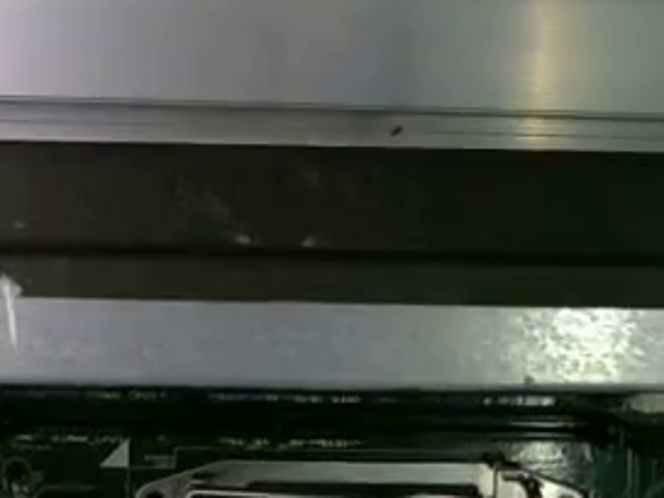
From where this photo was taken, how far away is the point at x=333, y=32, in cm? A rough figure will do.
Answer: About 24 cm.
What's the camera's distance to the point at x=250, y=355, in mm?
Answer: Looks like 75 mm.
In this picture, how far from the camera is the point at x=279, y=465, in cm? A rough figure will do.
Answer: 23 cm from the camera.
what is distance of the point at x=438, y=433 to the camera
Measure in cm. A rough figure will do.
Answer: Close to 23 cm.
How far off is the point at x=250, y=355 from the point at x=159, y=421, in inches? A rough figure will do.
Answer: About 6 in, straight-line.
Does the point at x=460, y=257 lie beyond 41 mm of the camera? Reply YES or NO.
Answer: YES
